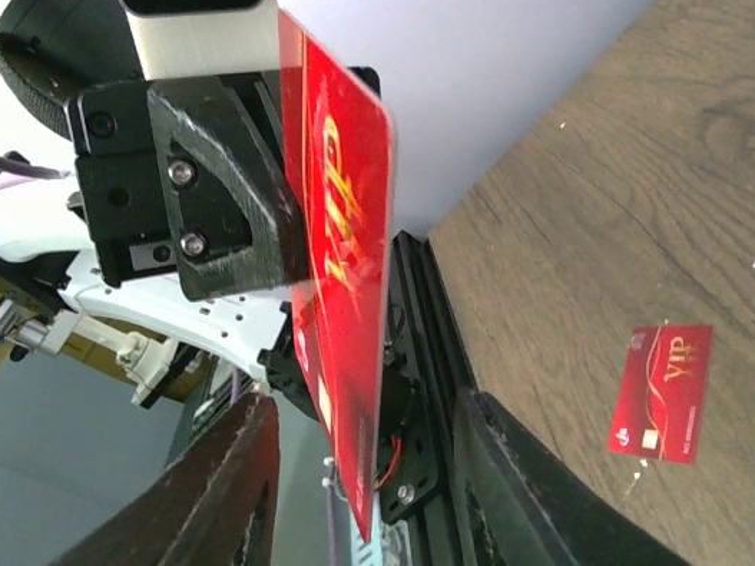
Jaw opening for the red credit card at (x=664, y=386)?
Approximately 0.050 metres
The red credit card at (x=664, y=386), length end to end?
Approximately 0.085 metres
